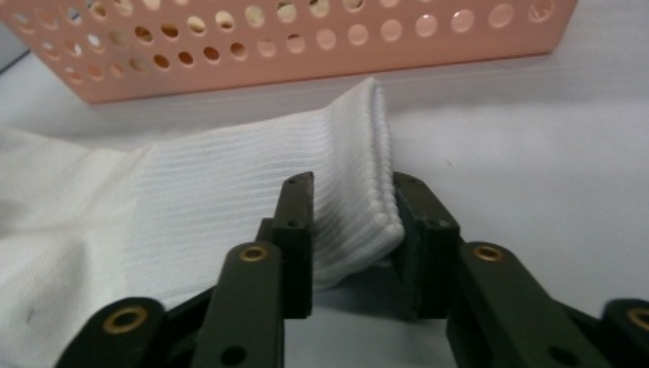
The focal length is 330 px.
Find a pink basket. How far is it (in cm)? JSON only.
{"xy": [127, 49], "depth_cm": 17.1}
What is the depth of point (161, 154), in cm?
13.3
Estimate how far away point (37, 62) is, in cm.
27.6
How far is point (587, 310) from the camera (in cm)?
8.1
